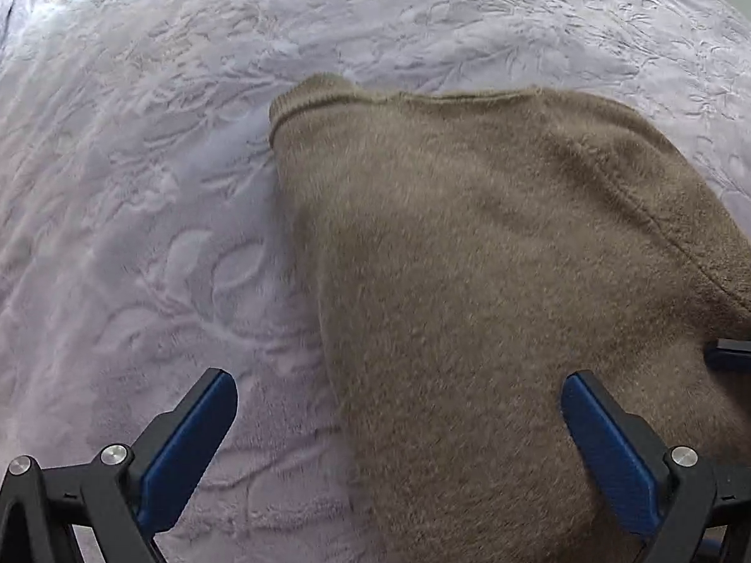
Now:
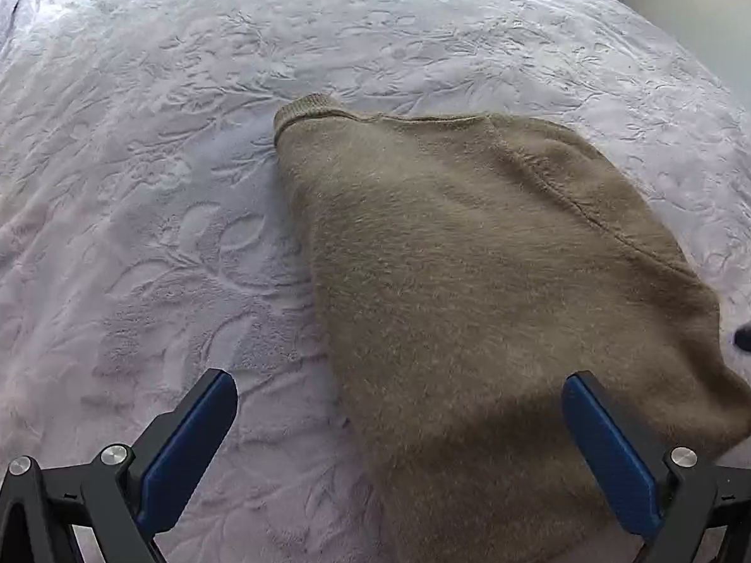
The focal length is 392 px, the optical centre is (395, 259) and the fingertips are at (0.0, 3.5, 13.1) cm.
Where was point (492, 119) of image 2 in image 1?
[543, 96]
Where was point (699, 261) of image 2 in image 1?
out of view
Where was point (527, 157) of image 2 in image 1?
[592, 150]
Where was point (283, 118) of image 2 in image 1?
[281, 110]
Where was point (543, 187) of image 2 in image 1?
[613, 193]
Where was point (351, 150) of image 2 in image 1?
[367, 152]
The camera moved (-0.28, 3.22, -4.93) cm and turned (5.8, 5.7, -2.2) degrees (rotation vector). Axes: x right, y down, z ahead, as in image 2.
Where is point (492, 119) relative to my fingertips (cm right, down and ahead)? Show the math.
Match in image 1: (543, 96)
Lens distortion: too large to triangulate
Estimated depth ~ 26.1 cm
Right of the camera ~ 6.9 cm
Down from the camera ~ -10.0 cm
Offset = (right, down, depth) - fingertips = (6.9, -10.0, 26.1) - (0.0, 3.5, 13.1) = (6.9, -13.5, 13.0) cm
If I closed now, would that point be between the fingertips? no
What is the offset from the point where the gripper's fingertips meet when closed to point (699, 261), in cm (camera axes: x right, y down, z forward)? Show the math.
Match in image 1: out of view, so can't triangulate
Estimated depth ~ 24.1 cm
Right of the camera ~ 24.1 cm
Down from the camera ~ 0.2 cm
Offset = (right, down, depth) - fingertips = (24.1, 0.2, 24.1) - (0.0, 3.5, 13.1) = (24.1, -3.3, 11.0) cm
If I closed now, would that point be between the fingertips? no
